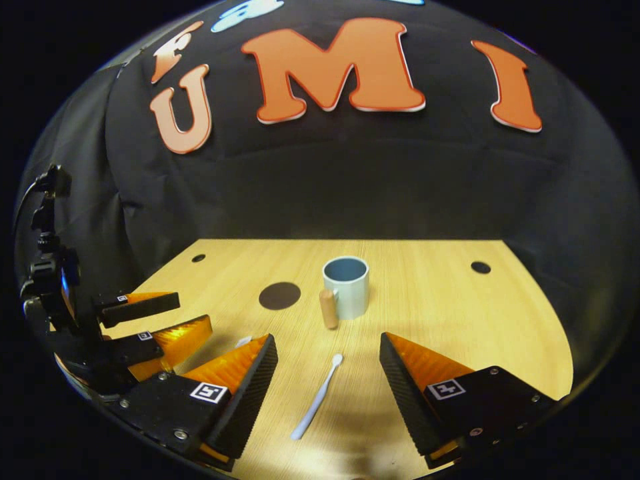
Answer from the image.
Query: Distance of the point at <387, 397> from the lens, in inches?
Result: 7.1 in
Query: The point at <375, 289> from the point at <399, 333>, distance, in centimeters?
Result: 12.4 cm
